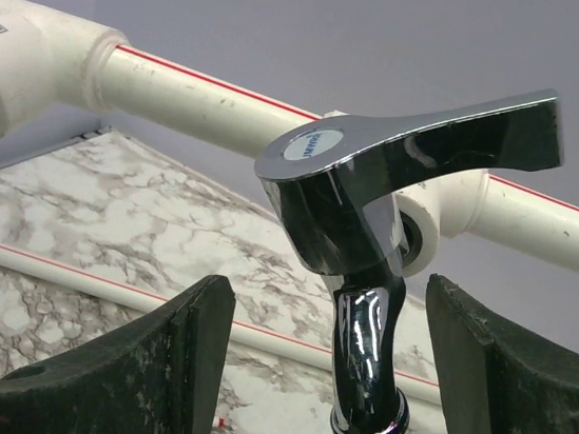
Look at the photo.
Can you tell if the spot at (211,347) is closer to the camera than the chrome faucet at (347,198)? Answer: no
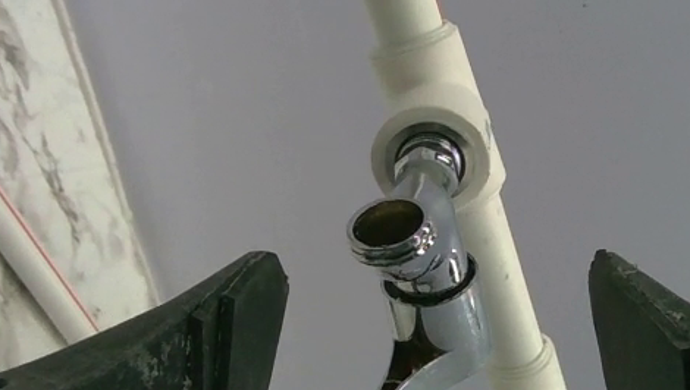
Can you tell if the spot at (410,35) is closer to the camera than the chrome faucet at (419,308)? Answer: no
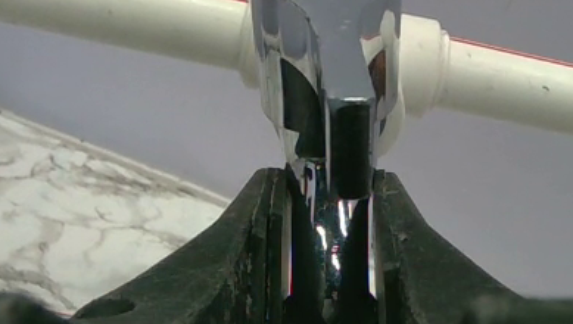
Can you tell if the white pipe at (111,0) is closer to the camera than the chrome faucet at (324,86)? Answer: no
